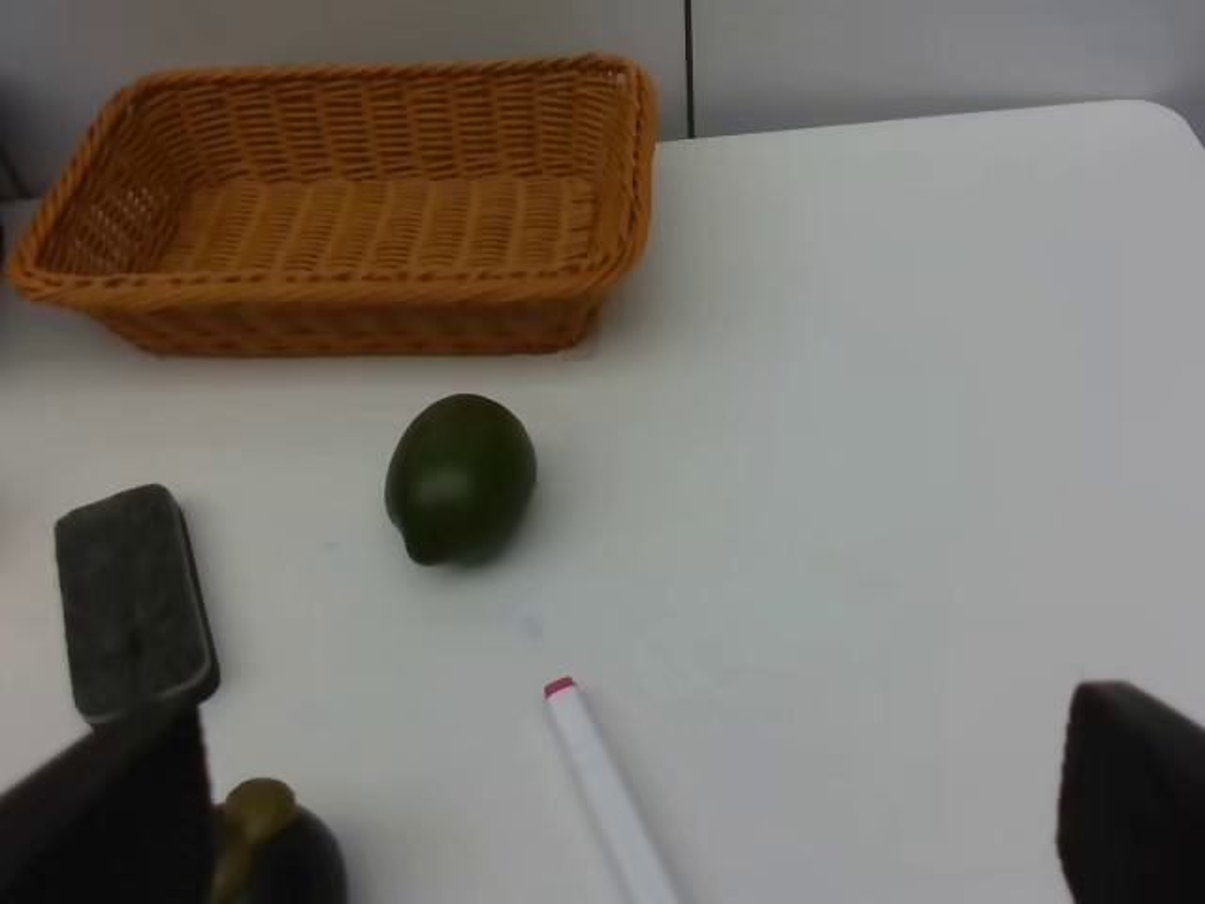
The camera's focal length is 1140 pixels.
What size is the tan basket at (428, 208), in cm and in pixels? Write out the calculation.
True size ≈ 29.5 cm
Edges: (32, 221), (650, 200)
Size in the image = √((650 − 32)² + (221 − 200)²) = 618 px
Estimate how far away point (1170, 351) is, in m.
0.534
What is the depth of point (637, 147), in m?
0.561
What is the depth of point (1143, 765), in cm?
10.4
